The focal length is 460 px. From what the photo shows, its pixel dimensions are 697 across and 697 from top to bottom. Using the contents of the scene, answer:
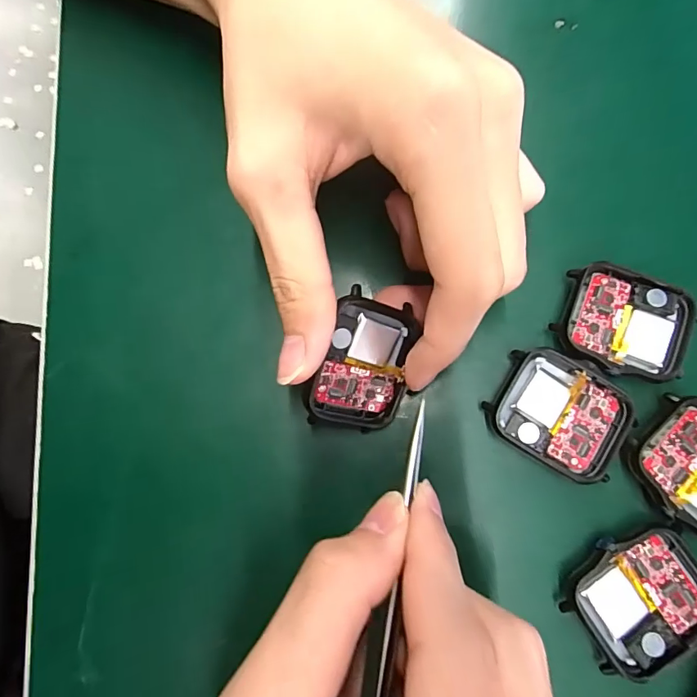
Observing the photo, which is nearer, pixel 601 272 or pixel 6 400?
pixel 601 272

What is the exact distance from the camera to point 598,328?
0.17m

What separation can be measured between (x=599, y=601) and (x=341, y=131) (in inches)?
6.76

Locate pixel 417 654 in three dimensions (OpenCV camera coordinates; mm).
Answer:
(16, 70, 106)

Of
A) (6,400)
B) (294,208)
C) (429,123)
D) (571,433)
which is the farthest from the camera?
(6,400)

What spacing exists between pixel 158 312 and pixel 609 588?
0.19m

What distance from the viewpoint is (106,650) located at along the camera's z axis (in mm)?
167

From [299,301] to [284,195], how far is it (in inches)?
1.25

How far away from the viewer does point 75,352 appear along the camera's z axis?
18.7 centimetres

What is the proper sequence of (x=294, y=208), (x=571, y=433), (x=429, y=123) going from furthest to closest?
(x=571, y=433) > (x=294, y=208) > (x=429, y=123)

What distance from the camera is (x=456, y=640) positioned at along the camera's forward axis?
0.11m

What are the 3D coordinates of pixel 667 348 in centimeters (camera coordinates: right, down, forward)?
(11.7, 0.0, 16.5)

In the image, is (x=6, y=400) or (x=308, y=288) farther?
(x=6, y=400)

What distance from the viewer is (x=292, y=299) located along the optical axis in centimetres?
14.4

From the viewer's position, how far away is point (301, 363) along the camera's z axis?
144mm

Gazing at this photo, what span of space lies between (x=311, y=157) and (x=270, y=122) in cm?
1.5

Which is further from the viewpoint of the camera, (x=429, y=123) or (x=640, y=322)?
(x=640, y=322)

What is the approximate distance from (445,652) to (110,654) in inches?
5.00

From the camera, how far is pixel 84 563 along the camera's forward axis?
0.17 metres

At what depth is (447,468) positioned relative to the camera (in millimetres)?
176

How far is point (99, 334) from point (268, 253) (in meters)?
0.09

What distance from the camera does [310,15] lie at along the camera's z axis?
132 mm

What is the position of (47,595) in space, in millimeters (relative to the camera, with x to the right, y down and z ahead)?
(-108, 89, 172)
